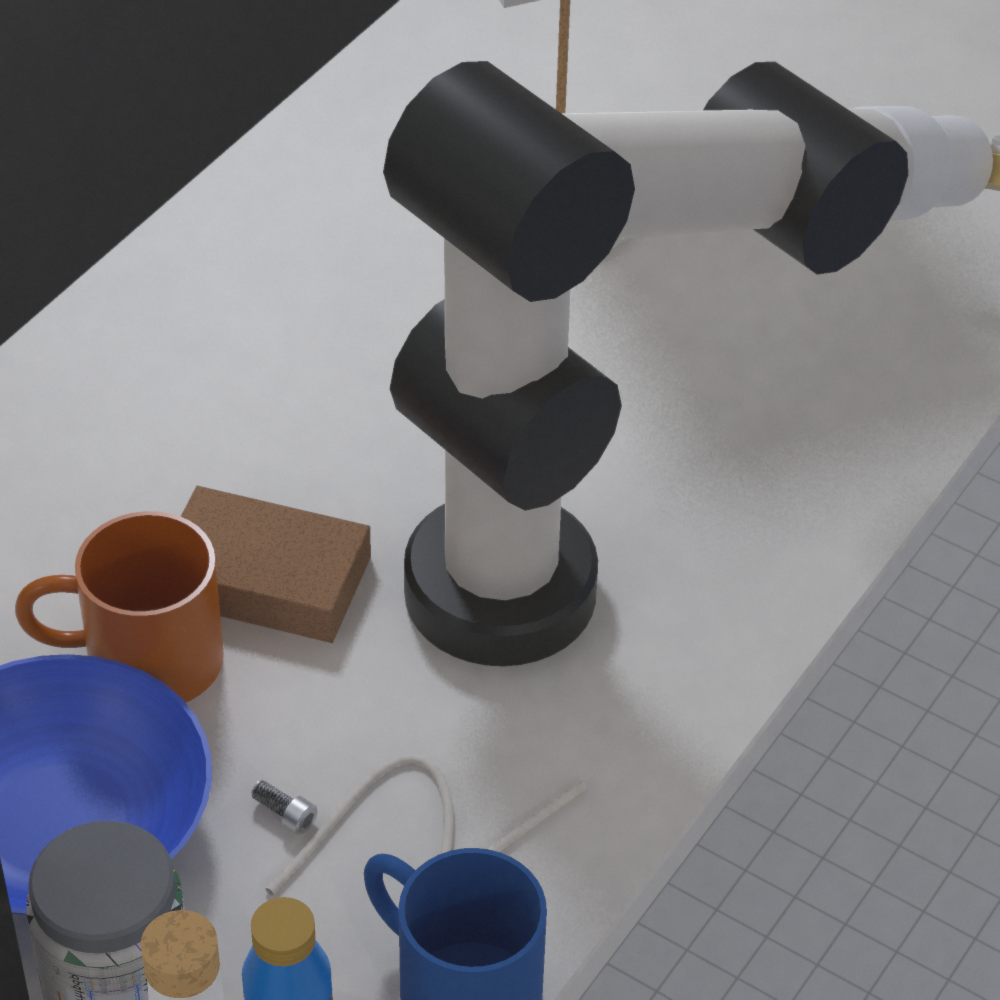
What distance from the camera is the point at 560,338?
140.1 centimetres

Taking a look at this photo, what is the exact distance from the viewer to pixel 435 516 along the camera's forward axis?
61.94 inches

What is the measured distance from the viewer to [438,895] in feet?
4.494

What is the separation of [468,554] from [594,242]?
24.2 centimetres

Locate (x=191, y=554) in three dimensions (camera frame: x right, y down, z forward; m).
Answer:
(-0.175, 0.031, 1.519)

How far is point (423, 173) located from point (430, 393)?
0.152m

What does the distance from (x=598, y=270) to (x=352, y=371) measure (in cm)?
18.6

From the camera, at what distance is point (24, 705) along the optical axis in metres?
1.491

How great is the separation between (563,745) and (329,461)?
0.259m

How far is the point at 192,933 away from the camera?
1059mm

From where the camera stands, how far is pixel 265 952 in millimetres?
1254

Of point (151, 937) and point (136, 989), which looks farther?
point (136, 989)

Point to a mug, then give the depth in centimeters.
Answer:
(464, 925), 139.8 centimeters

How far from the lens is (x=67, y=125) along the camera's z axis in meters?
1.979

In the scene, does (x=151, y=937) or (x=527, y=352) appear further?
(x=527, y=352)

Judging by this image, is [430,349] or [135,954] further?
[430,349]

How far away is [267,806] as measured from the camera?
146.3 centimetres

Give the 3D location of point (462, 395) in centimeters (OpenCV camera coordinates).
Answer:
(-2.0, -5.5, 142.1)
